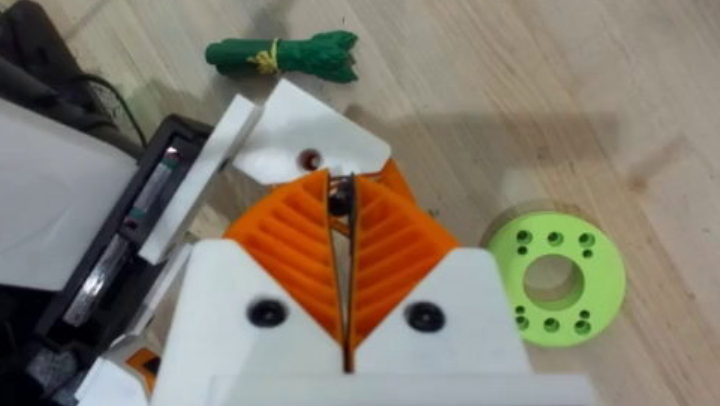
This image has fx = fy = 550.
the vegetable depth value:
36.0 cm.
the spot at pixel column 237, row 203 / the spot at pixel column 648, row 68 distance:
28.8 cm.
Euclidean distance the spot at pixel column 41, row 253 to the spot at pixel column 315, row 274:
11.4 cm.
